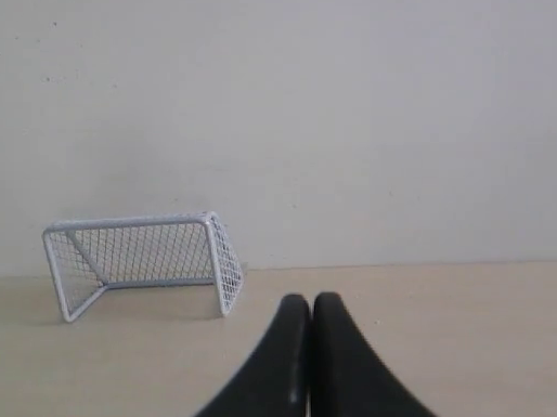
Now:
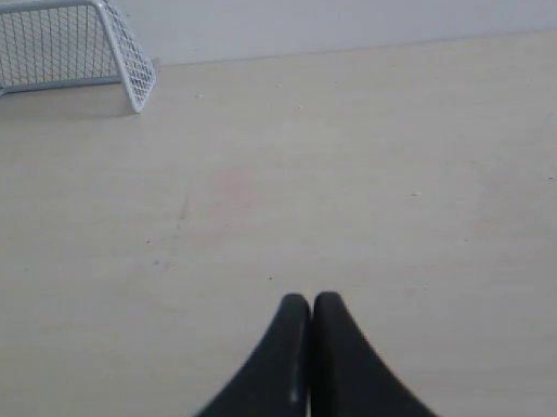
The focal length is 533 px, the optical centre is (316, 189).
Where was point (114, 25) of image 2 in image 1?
[216, 239]
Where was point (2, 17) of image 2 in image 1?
[123, 230]
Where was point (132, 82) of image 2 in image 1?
[224, 288]
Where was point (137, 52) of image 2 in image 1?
[231, 260]
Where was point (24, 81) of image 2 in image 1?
[127, 279]
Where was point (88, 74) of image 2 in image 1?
[184, 275]
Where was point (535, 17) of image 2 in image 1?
out of view
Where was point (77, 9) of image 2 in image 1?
[187, 224]
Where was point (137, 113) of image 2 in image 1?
[223, 316]
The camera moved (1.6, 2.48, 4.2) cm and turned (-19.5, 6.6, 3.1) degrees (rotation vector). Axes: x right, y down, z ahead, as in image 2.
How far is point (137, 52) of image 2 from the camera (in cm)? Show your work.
Same point in image 1: (231, 260)
Lens distortion: small
Without the rotation = (231, 260) rotated by (19.5, -6.6, -3.1) degrees = (164, 82)
Disparity in y = 82 - 52 = 30 px
Pixels from centre = 82 - 189 = -107 px
Depth = (focal length * move down - pixels from centre * move ahead) / disparity = (533 * 2.48 - (-107) * 4.2) / 30 = (1321.84 - (-449.4)) / 30 = 1771.24 / 30 = 59.0 cm
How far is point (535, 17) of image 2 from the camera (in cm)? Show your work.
Same point in image 1: out of view, so can't triangulate
Depth ~ 63.0 cm
